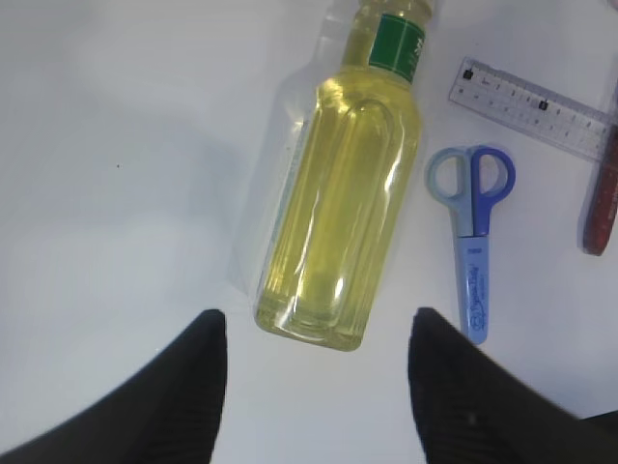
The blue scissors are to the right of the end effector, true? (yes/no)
Yes

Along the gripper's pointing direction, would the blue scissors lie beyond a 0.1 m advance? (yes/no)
Yes

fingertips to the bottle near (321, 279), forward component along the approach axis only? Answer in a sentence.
The remaining forward travel before the fingers are even with the bottle near (321, 279) is 0.111 m.

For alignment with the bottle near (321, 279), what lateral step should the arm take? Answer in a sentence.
Lining my fingers up with the bottle near (321, 279) takes a sideways move of 0.003 m to the right.

